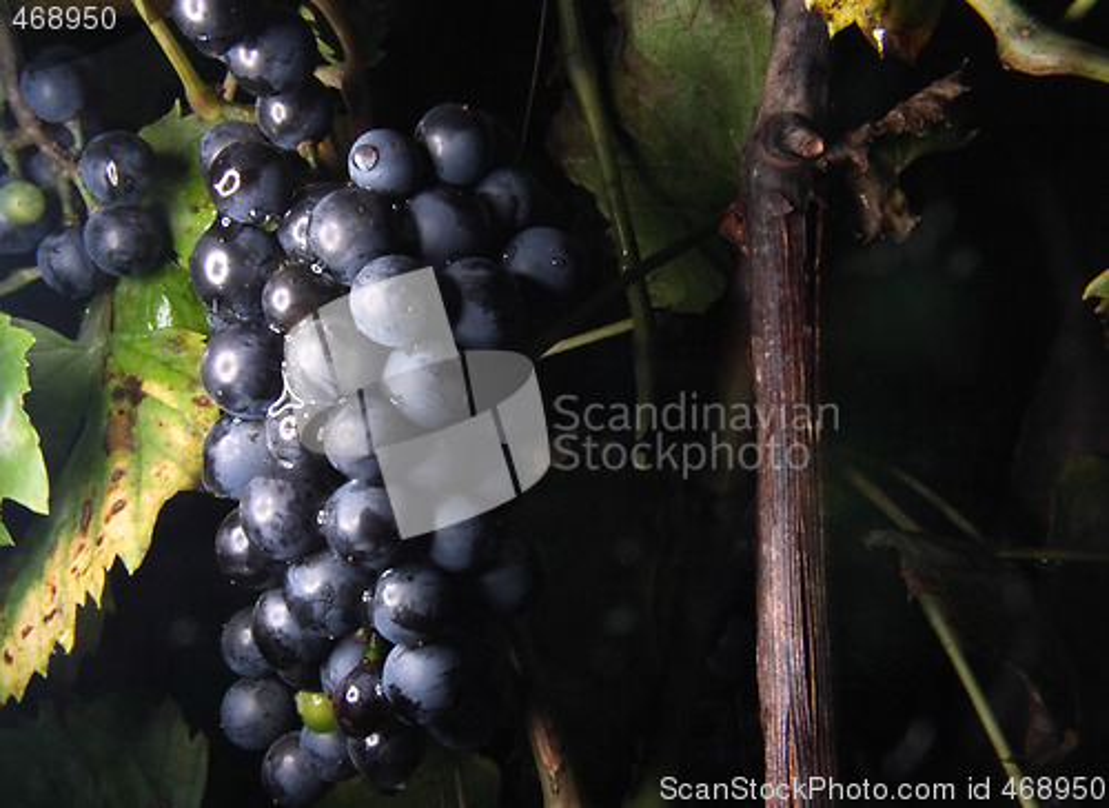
**Question:** Checking: how far is the dark blue grape near column 233, row 267 from my camera right now?
(a) 11.7 inches (b) 20.3 inches
**Answer:** a

**Question:** How far away from the viewer does the grape cluster near column 322, row 480 sit?
(a) 6.8 inches (b) 11.7 inches
**Answer:** b

**Question:** What's the depth to the spot at column 307, row 416?
(a) 17.7 inches (b) 27.6 inches (c) 11.3 inches
**Answer:** c

**Question:** Roughly how far is the dark blue grape near column 233, row 267 from the grape cluster near column 322, row 480 in the actual scene?
(a) 1.6 inches (b) 4.2 inches (c) 2.6 inches (d) 6.9 inches
**Answer:** a

**Question:** Is the distance from the camera to the spot at column 409, row 433 greater than the distance to the spot at column 635, row 547?
(a) Yes (b) No
**Answer:** b

**Question:** What distance is the spot at column 571, row 611 from the camera at?
(a) 68.8 inches (b) 31.9 inches (c) 148.3 inches (d) 14.8 inches
**Answer:** d

